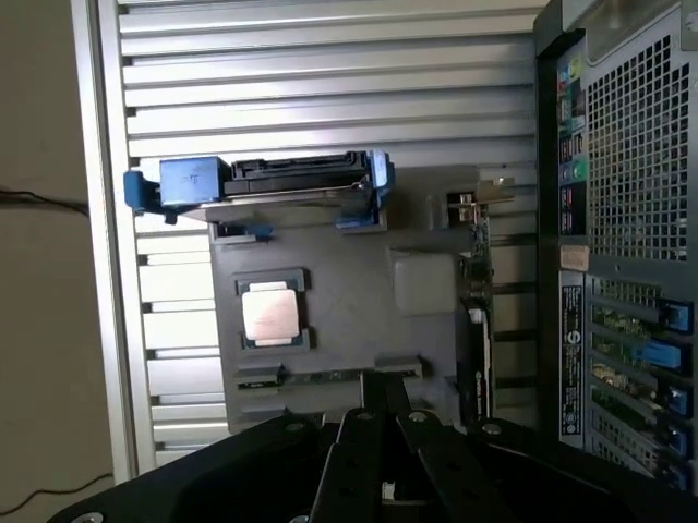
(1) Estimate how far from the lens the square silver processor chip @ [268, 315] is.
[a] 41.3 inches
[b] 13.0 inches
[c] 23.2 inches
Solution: [b]
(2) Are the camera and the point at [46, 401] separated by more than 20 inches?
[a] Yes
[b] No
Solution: [a]
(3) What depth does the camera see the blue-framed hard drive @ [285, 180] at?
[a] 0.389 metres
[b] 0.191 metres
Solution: [b]
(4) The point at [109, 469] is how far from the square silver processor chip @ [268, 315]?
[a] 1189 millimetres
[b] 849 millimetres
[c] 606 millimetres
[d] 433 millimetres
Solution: [a]
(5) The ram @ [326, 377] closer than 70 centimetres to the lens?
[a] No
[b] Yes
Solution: [b]
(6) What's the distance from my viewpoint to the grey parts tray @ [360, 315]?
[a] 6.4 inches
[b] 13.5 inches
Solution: [b]
